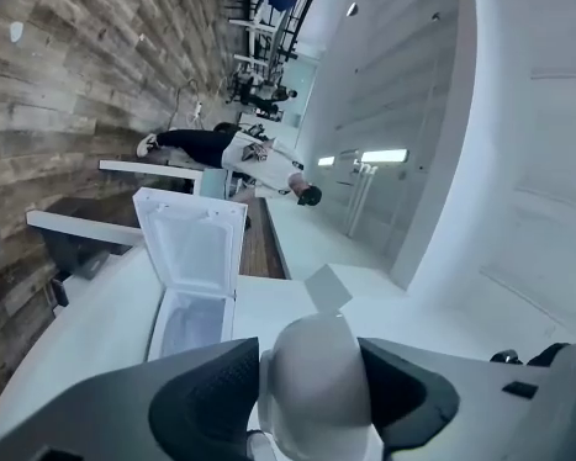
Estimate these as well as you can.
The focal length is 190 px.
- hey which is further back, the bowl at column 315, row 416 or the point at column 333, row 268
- The point at column 333, row 268.
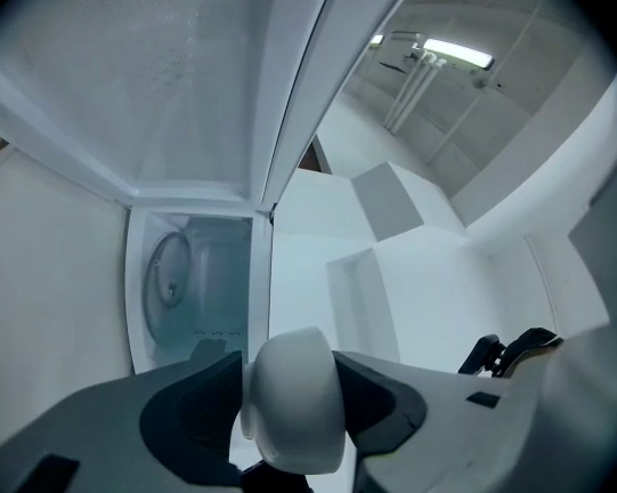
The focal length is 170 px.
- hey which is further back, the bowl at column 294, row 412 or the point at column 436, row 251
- The point at column 436, row 251.
